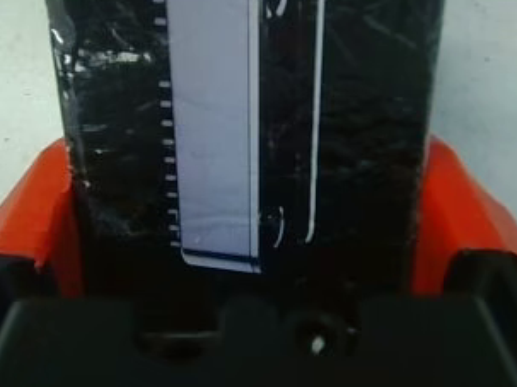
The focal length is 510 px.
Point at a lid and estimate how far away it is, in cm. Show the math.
Position in the image: (244, 12)
Edges: (52, 26), (439, 26)
Span in pixels = 439 − 52 = 387 px
Actual span ≈ 6.2 cm
Depth = focal length × actual span / span in pixels = 510 × 6.2 / 387 = 8.2 cm
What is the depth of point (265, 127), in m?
0.087
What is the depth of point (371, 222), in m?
0.093
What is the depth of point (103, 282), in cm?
10.1
